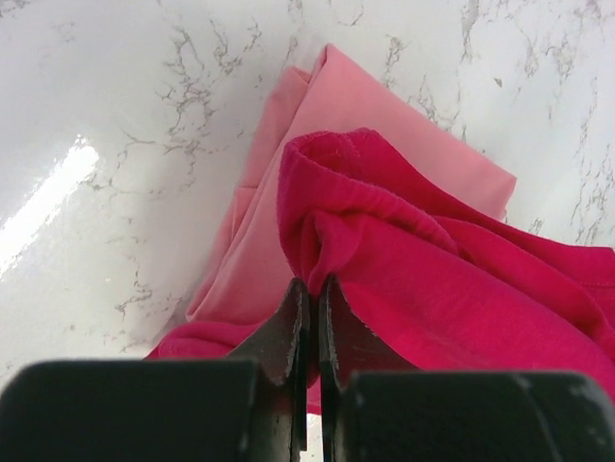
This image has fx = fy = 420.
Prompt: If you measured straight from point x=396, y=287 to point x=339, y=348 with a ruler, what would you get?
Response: 0.077 m

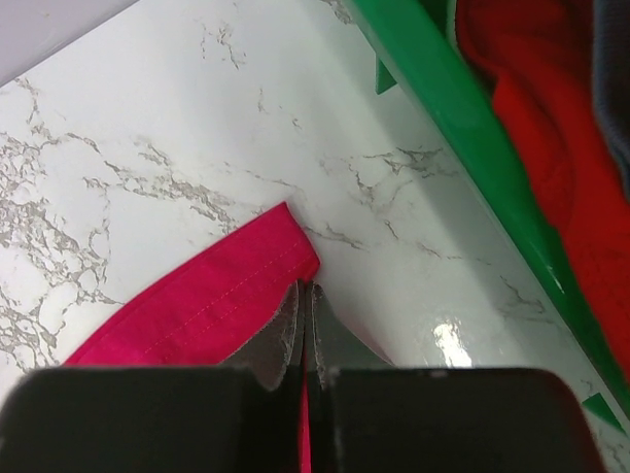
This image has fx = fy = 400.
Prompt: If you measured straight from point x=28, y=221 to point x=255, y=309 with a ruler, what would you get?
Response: 0.109 m

